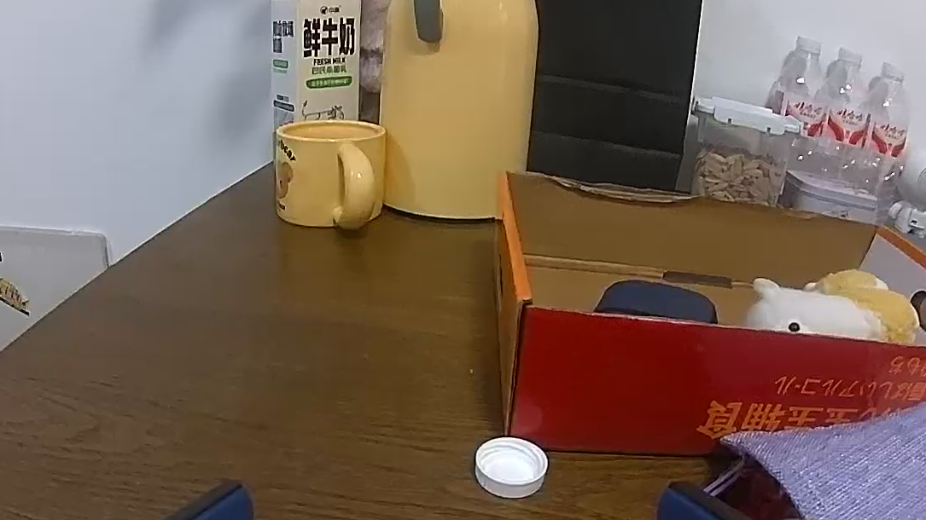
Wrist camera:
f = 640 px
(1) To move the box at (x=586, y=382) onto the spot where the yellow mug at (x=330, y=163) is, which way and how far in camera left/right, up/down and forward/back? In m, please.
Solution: left by 0.154; up by 0.155; forward by 0.230
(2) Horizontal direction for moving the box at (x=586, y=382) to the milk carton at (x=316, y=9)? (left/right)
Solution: left
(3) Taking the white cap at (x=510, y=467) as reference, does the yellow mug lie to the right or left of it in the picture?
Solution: left
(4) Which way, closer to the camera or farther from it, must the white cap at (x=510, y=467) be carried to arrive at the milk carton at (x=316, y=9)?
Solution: farther
